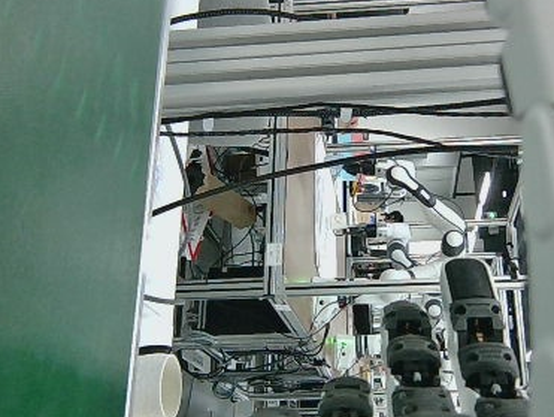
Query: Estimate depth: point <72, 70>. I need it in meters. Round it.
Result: 0.27 meters
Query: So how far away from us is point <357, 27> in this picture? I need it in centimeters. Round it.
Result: 50 centimeters
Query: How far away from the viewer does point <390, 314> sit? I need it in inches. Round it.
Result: 9 inches
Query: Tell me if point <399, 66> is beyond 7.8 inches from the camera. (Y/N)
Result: Y
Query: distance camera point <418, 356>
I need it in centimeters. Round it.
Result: 21 centimeters
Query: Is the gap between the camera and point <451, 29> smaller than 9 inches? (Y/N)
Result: N
